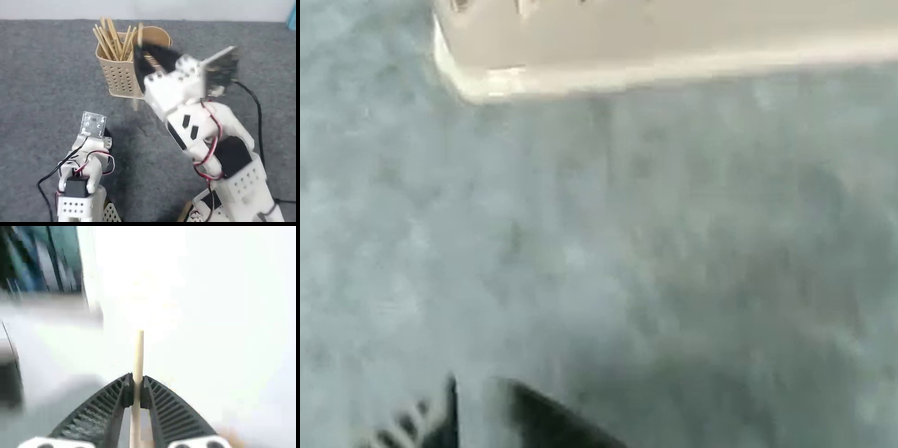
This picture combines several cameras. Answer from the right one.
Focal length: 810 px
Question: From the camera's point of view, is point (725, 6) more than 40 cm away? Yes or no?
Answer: no

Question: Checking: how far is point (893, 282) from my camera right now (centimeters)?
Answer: around 18.7 cm

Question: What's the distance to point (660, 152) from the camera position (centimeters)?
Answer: around 20.6 cm

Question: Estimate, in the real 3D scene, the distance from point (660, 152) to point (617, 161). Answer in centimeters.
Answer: around 1.1 cm

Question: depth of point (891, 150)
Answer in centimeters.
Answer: around 20.3 cm

